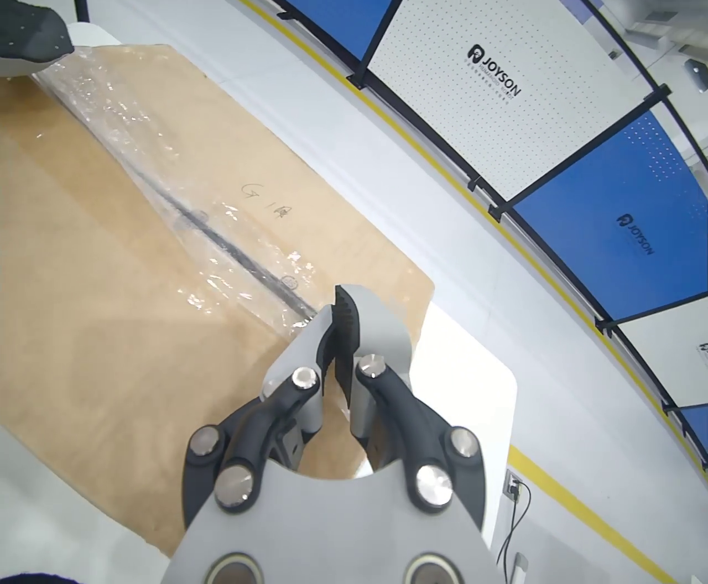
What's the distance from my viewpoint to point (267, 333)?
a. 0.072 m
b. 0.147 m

b

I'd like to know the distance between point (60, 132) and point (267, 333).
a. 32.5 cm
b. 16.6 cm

b

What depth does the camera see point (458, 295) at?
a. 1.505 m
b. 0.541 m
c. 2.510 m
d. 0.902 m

a

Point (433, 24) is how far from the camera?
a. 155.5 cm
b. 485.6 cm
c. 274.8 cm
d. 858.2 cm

a

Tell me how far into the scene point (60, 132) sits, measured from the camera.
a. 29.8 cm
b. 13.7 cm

b

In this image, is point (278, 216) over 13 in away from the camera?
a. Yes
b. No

b

